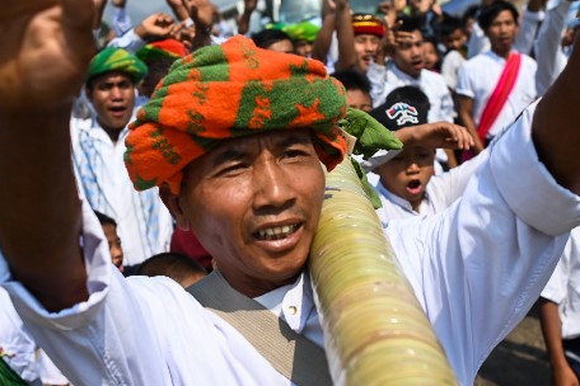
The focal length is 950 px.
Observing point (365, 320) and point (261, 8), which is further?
point (261, 8)

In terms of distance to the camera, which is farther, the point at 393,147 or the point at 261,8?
the point at 261,8

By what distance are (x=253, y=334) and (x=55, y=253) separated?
1.40ft

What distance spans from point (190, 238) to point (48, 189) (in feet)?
10.2

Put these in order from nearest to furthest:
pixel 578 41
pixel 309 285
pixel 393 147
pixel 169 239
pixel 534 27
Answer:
1. pixel 578 41
2. pixel 309 285
3. pixel 393 147
4. pixel 169 239
5. pixel 534 27

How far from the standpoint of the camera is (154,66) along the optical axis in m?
5.14

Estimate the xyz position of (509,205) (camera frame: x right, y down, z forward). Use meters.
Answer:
(0.34, 0.02, 1.47)

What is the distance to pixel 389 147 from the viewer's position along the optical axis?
7.48 feet

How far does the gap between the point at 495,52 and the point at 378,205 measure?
542cm

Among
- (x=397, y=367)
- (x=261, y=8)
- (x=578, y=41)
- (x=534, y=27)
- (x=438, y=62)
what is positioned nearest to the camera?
(x=397, y=367)

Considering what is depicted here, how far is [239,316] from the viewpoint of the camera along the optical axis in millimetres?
1637

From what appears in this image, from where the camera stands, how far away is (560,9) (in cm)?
437

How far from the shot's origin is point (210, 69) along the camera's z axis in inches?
61.1

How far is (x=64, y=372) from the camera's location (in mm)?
1501

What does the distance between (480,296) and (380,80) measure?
17.5ft

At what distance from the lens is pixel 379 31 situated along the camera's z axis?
6870mm

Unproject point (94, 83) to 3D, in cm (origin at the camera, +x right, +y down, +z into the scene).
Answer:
(-95, -54, 467)

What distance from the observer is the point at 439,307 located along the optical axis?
1.67m

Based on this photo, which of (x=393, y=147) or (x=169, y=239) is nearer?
(x=393, y=147)

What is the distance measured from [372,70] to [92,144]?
2841 millimetres

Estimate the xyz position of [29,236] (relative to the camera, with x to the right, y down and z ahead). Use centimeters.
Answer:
(-35, 6, 130)

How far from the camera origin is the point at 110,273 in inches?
56.0

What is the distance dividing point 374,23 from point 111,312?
18.6ft
